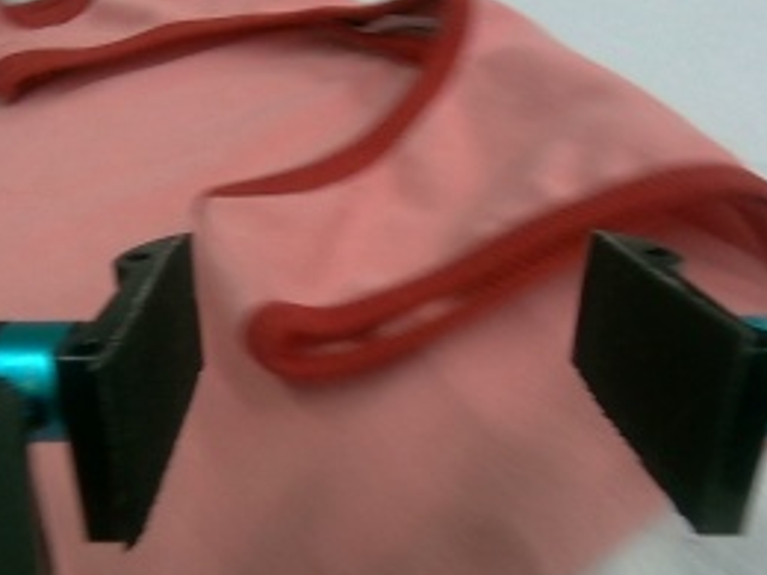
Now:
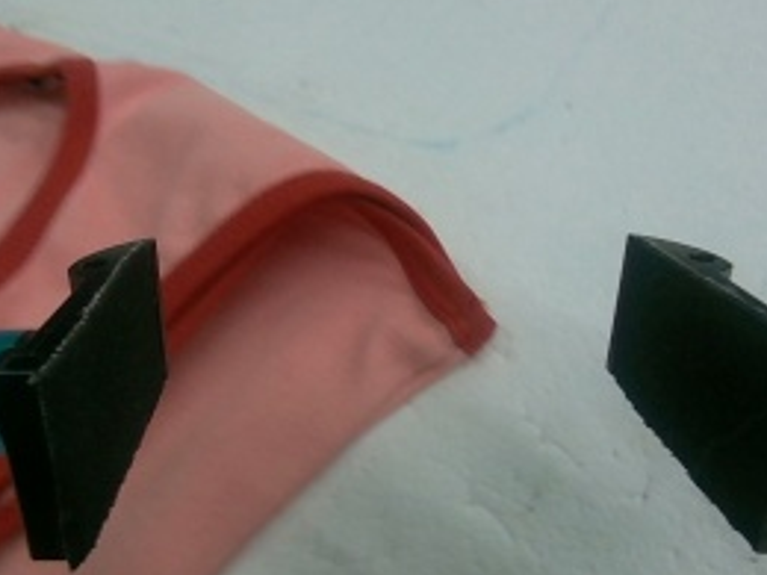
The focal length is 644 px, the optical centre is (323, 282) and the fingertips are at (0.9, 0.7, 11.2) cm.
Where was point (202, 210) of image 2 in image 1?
[588, 163]
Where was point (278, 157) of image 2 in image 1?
[685, 138]
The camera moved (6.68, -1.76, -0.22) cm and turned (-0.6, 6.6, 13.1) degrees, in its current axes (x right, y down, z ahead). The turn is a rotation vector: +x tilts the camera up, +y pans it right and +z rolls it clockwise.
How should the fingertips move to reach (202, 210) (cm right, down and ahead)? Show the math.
Same point in image 1: (588, 163)
Lens distortion: small
Without the rotation = (588, 163) rotated by (0.6, -6.6, -13.1) degrees = (473, 114)
Shift in x = 473 - 202 = 271 px
Pixels from centre = 473 - 323 = 150 px
Depth = (focal length × move right - pixels from centre × move ahead) / shift = (644 × 6.68 - 150 × (-0.22)) / 271 = (4301.92 - (-33)) / 271 = 4334.92 / 271 = 16.0 cm
Right of the camera = (x - centre x) × depth / focal length = (202 - 323) × 16.0 / 644 = -3.0 cm
Down from the camera = (y - centre y) × depth / focal length = (210 - 282) × 16.0 / 644 = -1.8 cm
Offset = (right, down, depth) - fingertips = (-3.0, -1.8, 16.0) - (0.9, 0.7, 11.2) = (-3.9, -2.5, 4.8) cm
Is that point where the fingertips would close? no
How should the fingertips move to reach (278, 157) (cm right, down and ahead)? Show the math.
Same point in image 1: (685, 138)
Lens distortion: small
Without the rotation = (685, 138) rotated by (0.6, -6.6, -13.1) degrees = (555, 72)
Shift in x = 555 - 278 = 277 px
Pixels from centre = 555 - 323 = 232 px
Depth = (focal length × move right - pixels from centre × move ahead) / shift = (644 × 6.68 - 232 × (-0.22)) / 277 = (4301.92 - (-51.04)) / 277 = 4352.96 / 277 = 15.7 cm
Right of the camera = (x - centre x) × depth / focal length = (278 - 323) × 15.7 / 644 = -1.1 cm
Down from the camera = (y - centre y) × depth / focal length = (157 - 282) × 15.7 / 644 = -3.0 cm
Offset = (right, down, depth) - fingertips = (-1.1, -3.0, 15.7) - (0.9, 0.7, 11.2) = (-2.0, -3.7, 4.5) cm
Is that point where the fingertips would close? no
